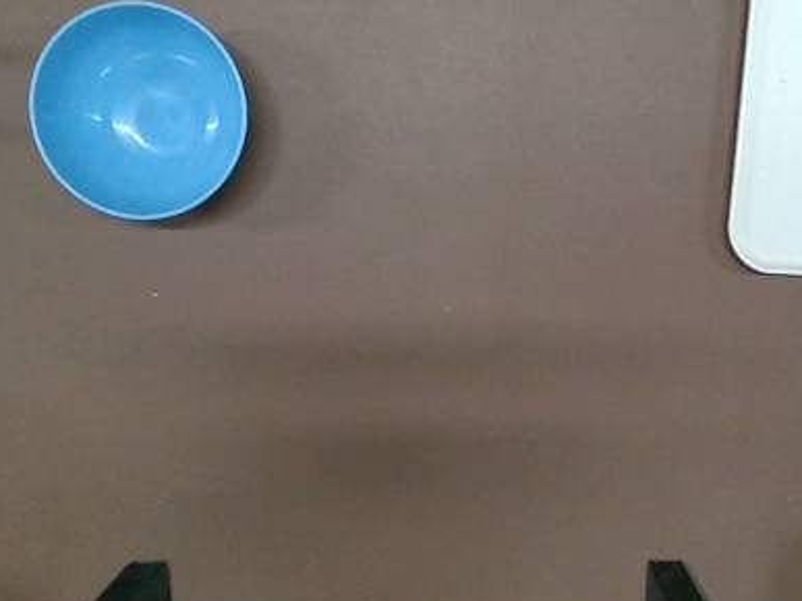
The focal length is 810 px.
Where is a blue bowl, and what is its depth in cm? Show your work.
Position in the image: (135, 104)
Edge pixels: (138, 1), (138, 218)
Apparent span = 218 - 1 = 217 px
Real span ≈ 13.6 cm
Distance = focal length · real span / apparent span = 810 · 13.6 / 217 = 50.8 cm
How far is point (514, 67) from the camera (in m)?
0.550
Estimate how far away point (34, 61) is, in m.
0.538
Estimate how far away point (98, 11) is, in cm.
49.3
